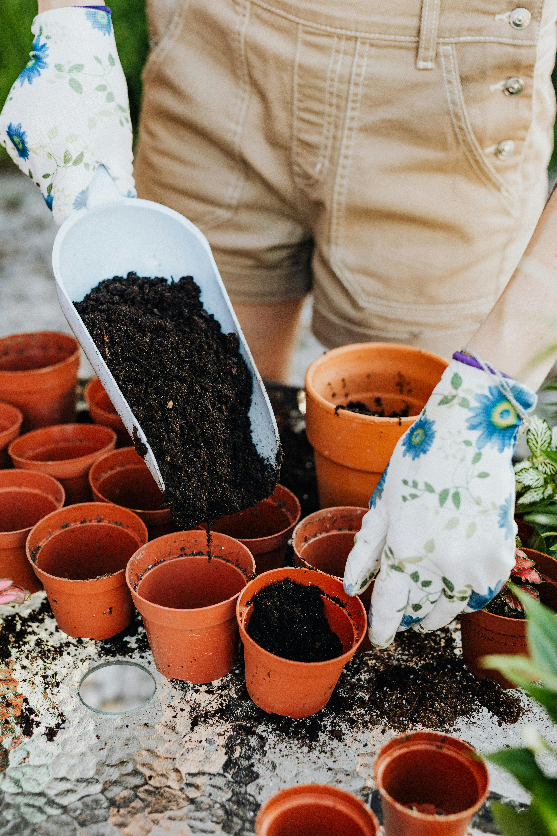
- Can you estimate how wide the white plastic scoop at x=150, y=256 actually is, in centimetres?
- 12.8 centimetres
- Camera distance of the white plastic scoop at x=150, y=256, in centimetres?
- 69.6 centimetres
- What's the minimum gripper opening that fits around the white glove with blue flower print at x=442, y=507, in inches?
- 3.7 inches
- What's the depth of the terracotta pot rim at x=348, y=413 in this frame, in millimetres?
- 665 millimetres
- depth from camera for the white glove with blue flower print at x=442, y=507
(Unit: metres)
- 0.547 metres
